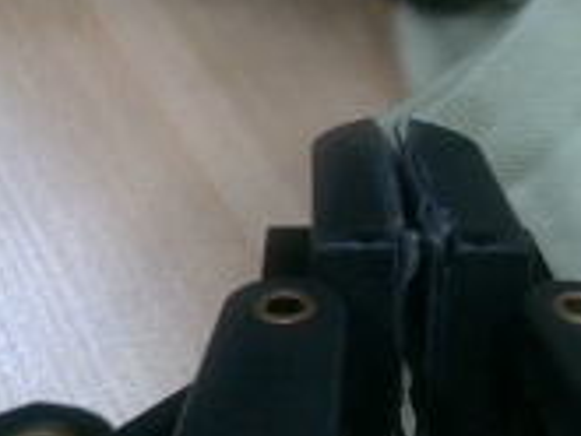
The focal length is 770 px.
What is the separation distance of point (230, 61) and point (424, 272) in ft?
0.269

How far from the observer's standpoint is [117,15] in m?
0.153

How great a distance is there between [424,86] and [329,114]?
0.019 metres

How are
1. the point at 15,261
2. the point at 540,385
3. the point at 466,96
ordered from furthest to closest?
1. the point at 15,261
2. the point at 466,96
3. the point at 540,385

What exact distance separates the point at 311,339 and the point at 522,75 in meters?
0.069

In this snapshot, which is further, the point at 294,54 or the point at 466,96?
the point at 294,54

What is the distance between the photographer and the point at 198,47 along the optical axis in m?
0.150

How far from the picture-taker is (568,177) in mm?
118

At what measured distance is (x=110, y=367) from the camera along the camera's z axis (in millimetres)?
133

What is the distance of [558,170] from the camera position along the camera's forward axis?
4.65 inches

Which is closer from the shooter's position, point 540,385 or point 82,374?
point 540,385

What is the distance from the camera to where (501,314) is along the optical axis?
0.250ft

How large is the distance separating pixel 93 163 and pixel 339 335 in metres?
0.088

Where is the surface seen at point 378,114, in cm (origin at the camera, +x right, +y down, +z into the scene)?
(1.7, -2.0, 14.3)

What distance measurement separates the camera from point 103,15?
0.153 m

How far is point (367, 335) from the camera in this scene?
0.079 meters

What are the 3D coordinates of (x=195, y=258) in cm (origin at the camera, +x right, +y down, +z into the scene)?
(-1.7, 0.7, 13.8)

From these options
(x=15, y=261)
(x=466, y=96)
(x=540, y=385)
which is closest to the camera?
(x=540, y=385)

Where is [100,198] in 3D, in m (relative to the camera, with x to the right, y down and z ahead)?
(-0.035, -0.004, 0.142)

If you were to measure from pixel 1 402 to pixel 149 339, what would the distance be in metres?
0.026

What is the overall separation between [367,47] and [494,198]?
0.239ft

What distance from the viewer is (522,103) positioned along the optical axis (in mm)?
117

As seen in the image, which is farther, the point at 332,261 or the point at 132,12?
the point at 132,12
